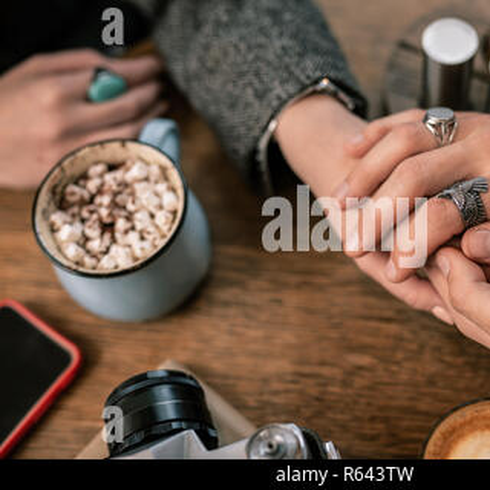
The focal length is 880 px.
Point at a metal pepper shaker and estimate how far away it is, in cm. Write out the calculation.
Pixel: (447, 63)
Opposite edges: (443, 106), (452, 17)
Span in the image = √((452 − 443)² + (106 − 17)²) = 89 px
True span ≈ 5.5 cm
Distance from the camera = focal length × true span ÷ span in the image = 880 × 5.5 ÷ 89 = 54.4 cm
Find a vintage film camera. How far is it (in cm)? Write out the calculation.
Pixel: (192, 427)
Opposite edges: (106, 409), (339, 455)
Span in the image = √((339 − 106)² + (455 − 409)²) = 237 px
True span ≈ 11.6 cm
Distance from the camera = focal length × true span ÷ span in the image = 880 × 11.6 ÷ 237 = 43.1 cm
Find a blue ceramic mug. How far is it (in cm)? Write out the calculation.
Pixel: (147, 273)
Opposite edges: (117, 140), (144, 319)
Span in the image = √((144 − 117)² + (319 − 140)²) = 181 px
True span ≈ 10.1 cm
Distance from the camera = focal length × true span ÷ span in the image = 880 × 10.1 ÷ 181 = 49.1 cm
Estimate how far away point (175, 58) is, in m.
0.589
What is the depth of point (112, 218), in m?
0.489
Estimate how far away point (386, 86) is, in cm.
58.4
